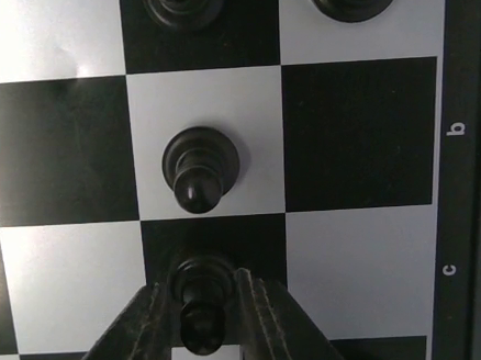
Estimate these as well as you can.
What's the hand-relative offset to the board near column 471, row 49?
Answer:
2.0 inches to the right / 1.9 inches up / 0.9 inches forward
Determine the left-right offset of the black pawn near column 200, row 311 from the fingertips.
Answer:
0.1 inches to the left
